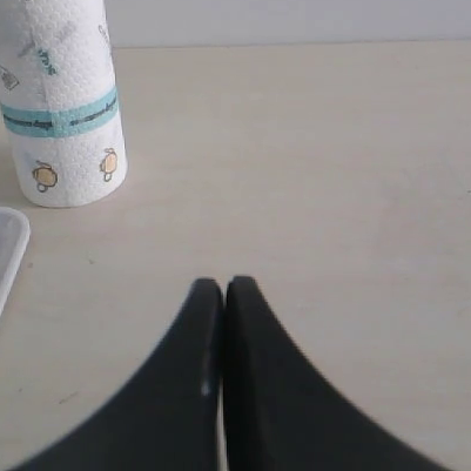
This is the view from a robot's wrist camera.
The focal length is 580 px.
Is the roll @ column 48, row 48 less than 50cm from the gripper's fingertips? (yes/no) Yes.
